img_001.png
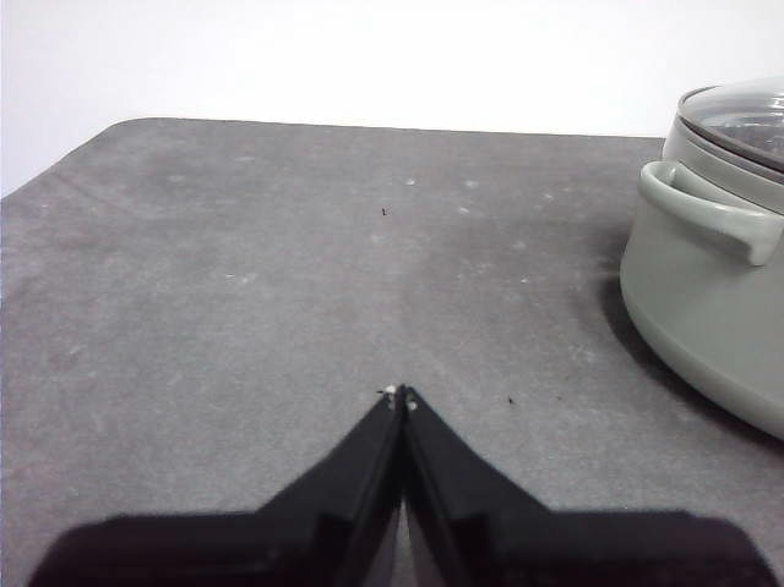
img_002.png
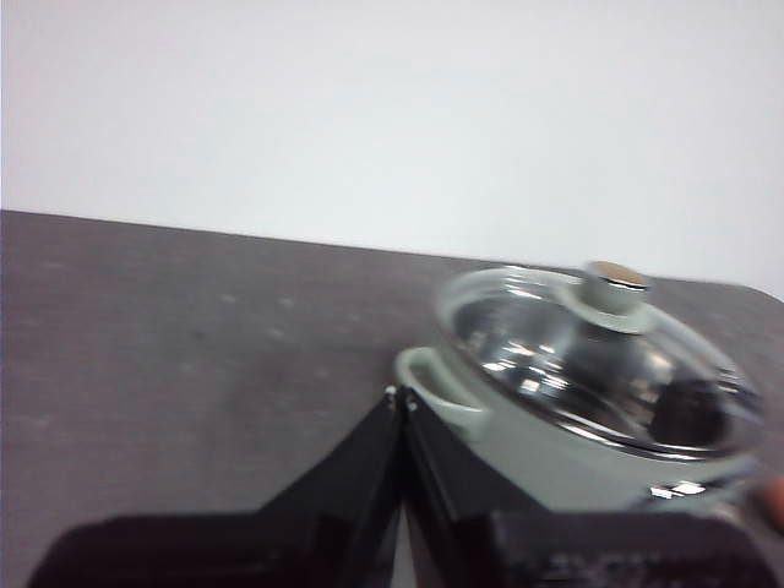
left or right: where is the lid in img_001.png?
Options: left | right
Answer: right
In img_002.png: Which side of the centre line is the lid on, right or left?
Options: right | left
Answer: right
